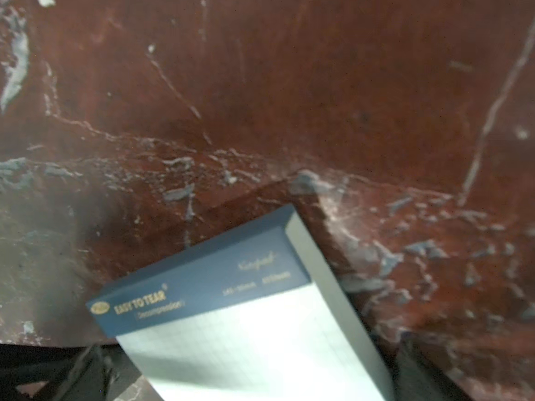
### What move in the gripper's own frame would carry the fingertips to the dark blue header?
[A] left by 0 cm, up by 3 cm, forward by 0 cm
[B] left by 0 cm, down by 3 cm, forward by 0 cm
[A] left by 0 cm, up by 3 cm, forward by 0 cm

